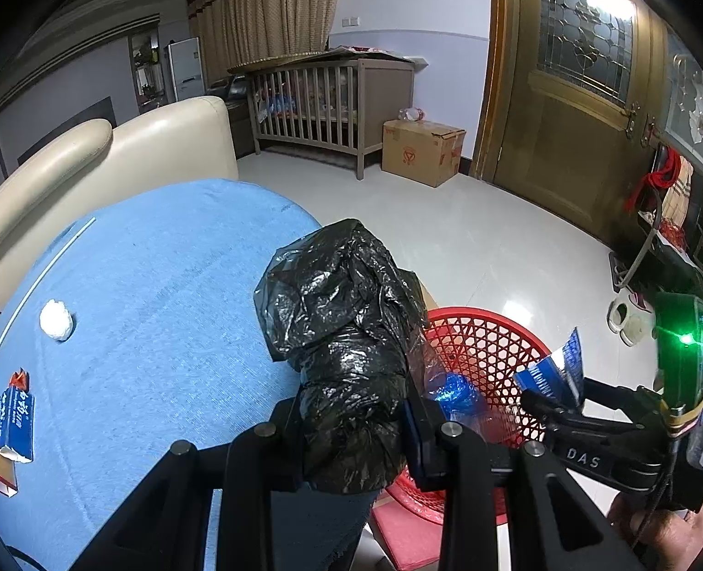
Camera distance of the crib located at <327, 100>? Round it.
158 cm.
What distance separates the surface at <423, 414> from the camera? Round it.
8 cm.
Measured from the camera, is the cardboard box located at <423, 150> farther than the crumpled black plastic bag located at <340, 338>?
Yes.
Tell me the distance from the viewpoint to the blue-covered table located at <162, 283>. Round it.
28 cm.
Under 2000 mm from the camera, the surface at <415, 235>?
Yes.
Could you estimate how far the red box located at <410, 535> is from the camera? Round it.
23 cm.
